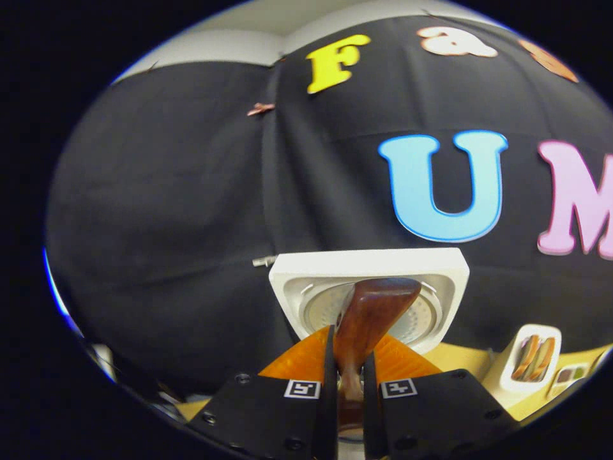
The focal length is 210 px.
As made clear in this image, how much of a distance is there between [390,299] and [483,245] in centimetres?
49.3

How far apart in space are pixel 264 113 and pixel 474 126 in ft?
2.461

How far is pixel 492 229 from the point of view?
1.124 feet

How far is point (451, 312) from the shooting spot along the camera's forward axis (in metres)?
0.183

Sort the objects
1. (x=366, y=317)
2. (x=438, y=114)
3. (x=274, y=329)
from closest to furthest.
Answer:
(x=366, y=317), (x=438, y=114), (x=274, y=329)

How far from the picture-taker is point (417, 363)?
0.072 meters

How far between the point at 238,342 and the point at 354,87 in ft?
4.244

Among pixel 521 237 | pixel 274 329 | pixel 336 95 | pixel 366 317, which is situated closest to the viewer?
pixel 366 317

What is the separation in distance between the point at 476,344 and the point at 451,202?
519 mm

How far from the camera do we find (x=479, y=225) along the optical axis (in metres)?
0.368

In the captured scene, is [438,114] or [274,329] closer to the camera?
[438,114]

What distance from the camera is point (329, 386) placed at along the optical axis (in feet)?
0.215

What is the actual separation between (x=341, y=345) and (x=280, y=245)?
0.720 metres

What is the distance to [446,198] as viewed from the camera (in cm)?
42.4

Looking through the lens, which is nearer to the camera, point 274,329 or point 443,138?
point 443,138

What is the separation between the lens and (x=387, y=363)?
3.12 inches

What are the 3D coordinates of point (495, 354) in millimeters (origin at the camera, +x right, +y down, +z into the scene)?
(450, 369, 248)

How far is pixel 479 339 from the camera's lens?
0.370 m

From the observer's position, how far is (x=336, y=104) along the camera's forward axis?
0.549m

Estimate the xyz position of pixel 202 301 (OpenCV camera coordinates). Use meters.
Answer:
(-0.474, 0.342, 0.766)

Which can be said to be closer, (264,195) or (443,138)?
(443,138)

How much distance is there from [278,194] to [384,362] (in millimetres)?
713

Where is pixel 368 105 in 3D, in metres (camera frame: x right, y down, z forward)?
(0.163, -0.433, 0.496)
